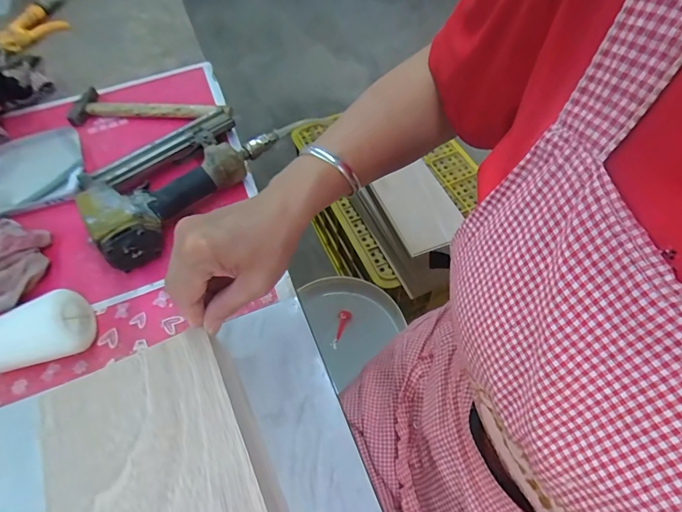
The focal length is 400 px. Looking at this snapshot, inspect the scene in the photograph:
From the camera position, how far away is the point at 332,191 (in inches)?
13.11

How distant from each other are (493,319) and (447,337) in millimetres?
210

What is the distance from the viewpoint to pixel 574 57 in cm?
19.4

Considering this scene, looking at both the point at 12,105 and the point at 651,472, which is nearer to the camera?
the point at 651,472

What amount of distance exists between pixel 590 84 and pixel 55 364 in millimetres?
509

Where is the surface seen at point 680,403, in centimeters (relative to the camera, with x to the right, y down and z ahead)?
(12.9, 5.6, 14.9)

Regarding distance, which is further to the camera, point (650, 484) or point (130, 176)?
point (130, 176)

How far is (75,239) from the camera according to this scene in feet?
1.671

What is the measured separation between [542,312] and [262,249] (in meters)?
0.193

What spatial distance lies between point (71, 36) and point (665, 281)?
1.006 meters

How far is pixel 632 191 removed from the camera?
153mm

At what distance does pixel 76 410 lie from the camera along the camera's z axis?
29.1 centimetres

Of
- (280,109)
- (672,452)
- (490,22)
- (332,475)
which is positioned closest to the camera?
(672,452)

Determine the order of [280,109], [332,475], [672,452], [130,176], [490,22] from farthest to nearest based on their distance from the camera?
[280,109] → [130,176] → [332,475] → [490,22] → [672,452]

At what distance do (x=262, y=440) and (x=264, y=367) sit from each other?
6.6 centimetres

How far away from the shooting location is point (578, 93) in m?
0.178

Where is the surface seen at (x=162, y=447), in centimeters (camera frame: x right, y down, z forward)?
(-12.1, 13.0, 27.4)

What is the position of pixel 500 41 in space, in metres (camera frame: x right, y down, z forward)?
(0.098, -0.132, 0.243)

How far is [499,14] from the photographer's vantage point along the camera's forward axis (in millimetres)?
241

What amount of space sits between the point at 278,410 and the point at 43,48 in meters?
0.811

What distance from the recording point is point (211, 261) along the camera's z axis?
0.279m

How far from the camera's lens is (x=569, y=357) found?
0.175 metres
